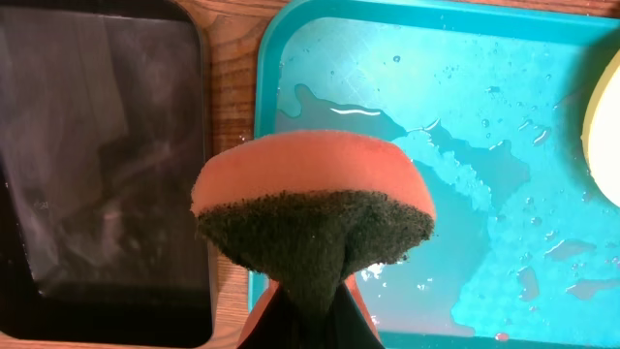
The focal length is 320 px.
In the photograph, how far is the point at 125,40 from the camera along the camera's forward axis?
0.727 feet

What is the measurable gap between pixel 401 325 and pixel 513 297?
0.110m

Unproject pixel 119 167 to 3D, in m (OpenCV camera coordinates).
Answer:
(-0.156, -0.007, 0.254)

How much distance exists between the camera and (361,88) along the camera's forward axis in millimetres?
233

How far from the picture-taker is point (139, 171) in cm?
25.6

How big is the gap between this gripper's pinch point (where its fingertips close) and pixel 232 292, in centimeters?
23.3

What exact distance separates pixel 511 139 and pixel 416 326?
0.650 ft

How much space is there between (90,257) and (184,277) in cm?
8.6

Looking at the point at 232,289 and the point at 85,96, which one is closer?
the point at 85,96

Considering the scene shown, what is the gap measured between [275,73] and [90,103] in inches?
5.66

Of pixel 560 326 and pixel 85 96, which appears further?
pixel 560 326

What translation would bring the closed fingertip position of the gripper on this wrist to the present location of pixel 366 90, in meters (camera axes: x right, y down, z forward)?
(0.042, -0.097, 0.139)

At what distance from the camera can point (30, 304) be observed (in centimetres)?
28.7

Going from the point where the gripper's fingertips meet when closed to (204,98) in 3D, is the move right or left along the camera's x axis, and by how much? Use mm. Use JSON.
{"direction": "left", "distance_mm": 78}

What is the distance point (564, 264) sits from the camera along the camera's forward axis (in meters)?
0.285

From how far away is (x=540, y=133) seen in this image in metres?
0.244

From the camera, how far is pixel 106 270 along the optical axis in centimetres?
28.9

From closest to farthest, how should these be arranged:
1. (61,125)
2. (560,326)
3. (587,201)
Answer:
(61,125) → (587,201) → (560,326)

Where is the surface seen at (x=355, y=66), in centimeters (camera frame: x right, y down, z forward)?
(3.2, -7.9, 22.8)

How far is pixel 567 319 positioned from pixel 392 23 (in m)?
0.328

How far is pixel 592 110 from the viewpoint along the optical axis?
0.720 ft

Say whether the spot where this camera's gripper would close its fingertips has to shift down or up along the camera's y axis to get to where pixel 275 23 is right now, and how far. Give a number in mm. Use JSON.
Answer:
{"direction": "up", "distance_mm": 134}

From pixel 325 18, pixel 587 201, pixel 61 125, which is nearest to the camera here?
pixel 325 18

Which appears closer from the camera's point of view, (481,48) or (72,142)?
(481,48)

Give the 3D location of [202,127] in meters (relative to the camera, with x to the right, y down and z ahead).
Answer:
(-0.083, -0.037, 0.240)

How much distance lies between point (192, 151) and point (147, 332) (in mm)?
171

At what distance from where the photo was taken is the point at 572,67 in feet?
0.744
